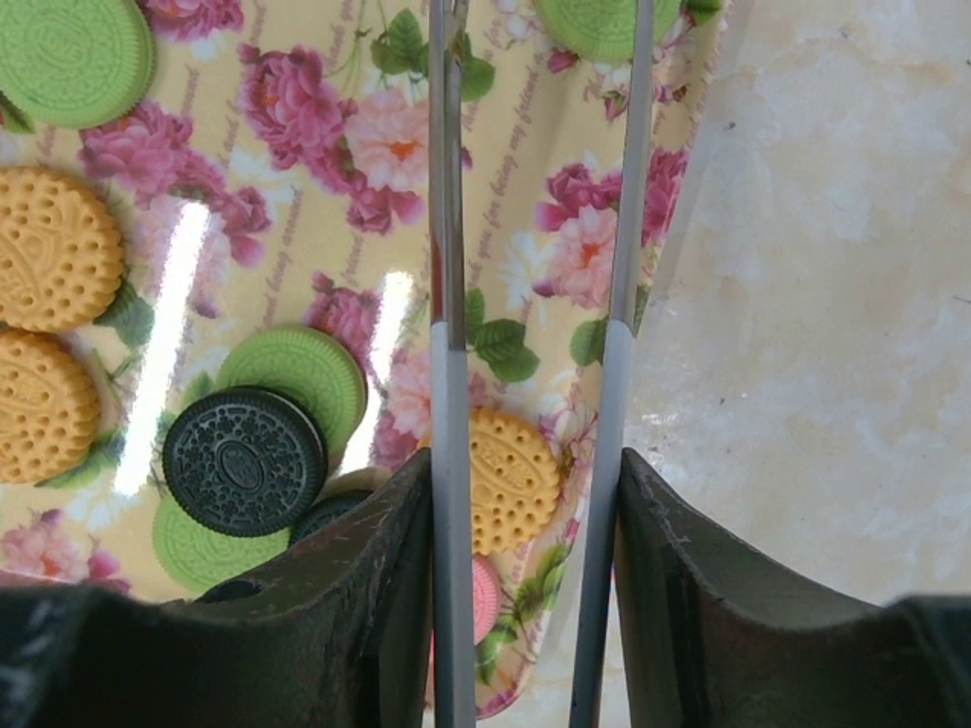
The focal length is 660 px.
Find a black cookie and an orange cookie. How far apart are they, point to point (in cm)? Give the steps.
Black cookie: at (245, 454), depth ≈ 19.4 cm
Orange cookie: at (32, 248), depth ≈ 19.1 cm
Offset across the image ≈ 8.7 cm
Depth offset = 19.4 − 19.1 = 0.3 cm
Distance = √(offset across the image² + depth offset²) = √(8.7² + 0.3²) = 8.7 cm
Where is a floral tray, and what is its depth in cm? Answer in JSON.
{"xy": [266, 145], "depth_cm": 19.9}
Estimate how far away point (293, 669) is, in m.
0.05
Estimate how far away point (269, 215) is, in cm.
20.2
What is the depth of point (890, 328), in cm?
22.8
